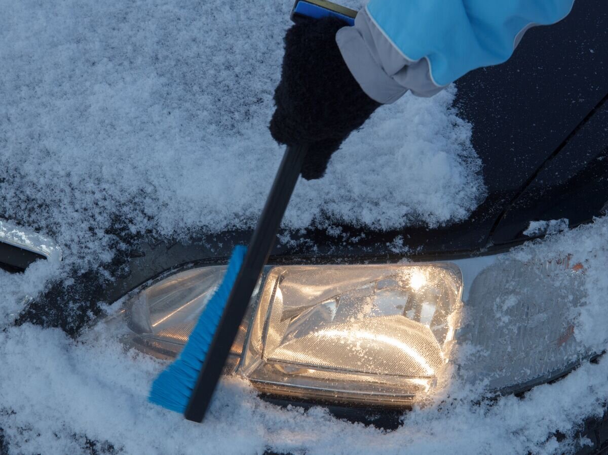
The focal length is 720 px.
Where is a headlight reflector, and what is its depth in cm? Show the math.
Pixel: (352, 331)
Endpoints: (247, 347), (456, 316)
Span in the image = sqrt((456 - 247)**2 + (347 - 316)**2) = 211 px
Physical span ~ 19.6 cm
Distance from the camera = focal length * physical span / span in the image = 720 * 19.6 / 211 = 66.9 cm
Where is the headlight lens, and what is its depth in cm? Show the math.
Pixel: (380, 327)
Endpoints: (110, 323), (570, 323)
Span in the image = 570 - 110 = 460 px
Physical span ~ 42.9 cm
Distance from the camera = focal length * physical span / span in the image = 720 * 42.9 / 460 = 67.1 cm
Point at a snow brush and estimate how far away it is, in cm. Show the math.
Pixel: (226, 306)
Endpoints: (175, 410), (304, 146)
Span in the image = sqrt((304 - 175)**2 + (410 - 146)**2) = 294 px
Physical span ~ 26.9 cm
Distance from the camera = focal length * physical span / span in the image = 720 * 26.9 / 294 = 65.9 cm
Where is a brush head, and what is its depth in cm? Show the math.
Pixel: (195, 346)
Endpoints: (164, 407), (244, 246)
Span in the image = sqrt((244 - 164)**2 + (407 - 246)**2) = 180 px
Physical span ~ 16.9 cm
Distance from the camera = focal length * physical span / span in the image = 720 * 16.9 / 180 = 67.6 cm
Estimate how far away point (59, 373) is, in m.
0.68
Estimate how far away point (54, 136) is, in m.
0.69
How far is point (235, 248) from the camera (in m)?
0.66
